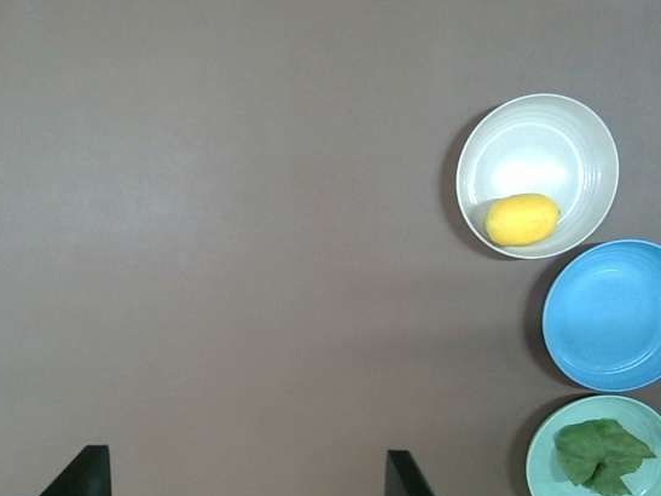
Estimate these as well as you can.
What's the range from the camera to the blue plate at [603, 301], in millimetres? 606 millimetres.
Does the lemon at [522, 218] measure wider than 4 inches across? Nope.
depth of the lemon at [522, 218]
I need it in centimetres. 54.0 centimetres.
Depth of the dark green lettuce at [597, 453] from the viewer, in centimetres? 62.0 centimetres.
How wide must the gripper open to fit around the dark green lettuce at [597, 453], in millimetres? 102 millimetres.
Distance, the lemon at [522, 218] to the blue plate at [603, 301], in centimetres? 18.4 centimetres.
